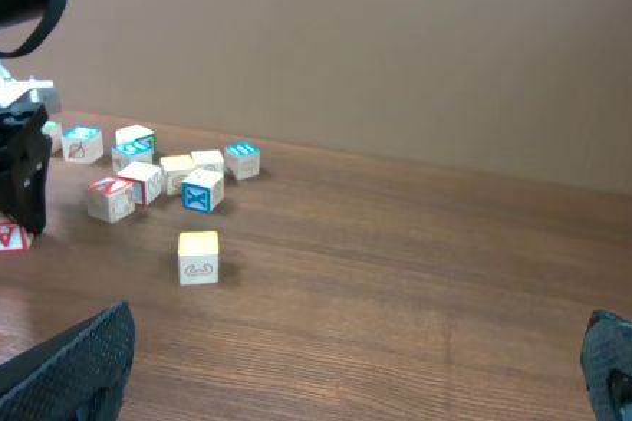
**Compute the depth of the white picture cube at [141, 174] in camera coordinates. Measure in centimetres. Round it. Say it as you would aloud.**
forty-five centimetres

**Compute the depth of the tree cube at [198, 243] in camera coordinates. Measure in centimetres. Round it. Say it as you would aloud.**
thirty-seven centimetres

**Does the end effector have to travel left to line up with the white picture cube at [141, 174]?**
yep

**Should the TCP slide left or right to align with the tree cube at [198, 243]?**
left

